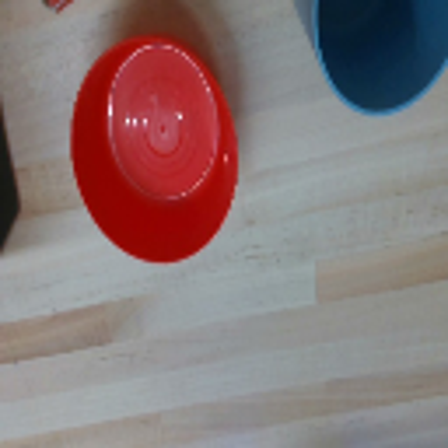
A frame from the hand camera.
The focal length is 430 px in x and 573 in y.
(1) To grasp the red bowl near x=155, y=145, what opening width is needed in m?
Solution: 0.119
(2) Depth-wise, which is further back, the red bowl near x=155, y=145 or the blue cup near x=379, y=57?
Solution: red bowl
